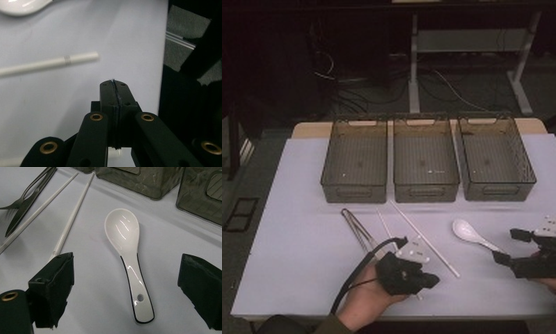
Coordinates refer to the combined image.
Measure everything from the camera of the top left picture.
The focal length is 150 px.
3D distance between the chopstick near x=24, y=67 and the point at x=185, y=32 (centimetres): 133.9
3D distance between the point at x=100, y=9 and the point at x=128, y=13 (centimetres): 3.9
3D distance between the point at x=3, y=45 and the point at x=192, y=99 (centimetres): 28.8
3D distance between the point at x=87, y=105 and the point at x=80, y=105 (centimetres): 0.7
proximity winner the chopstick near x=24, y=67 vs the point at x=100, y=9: chopstick near x=24, y=67
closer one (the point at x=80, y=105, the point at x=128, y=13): point at x=80, y=105
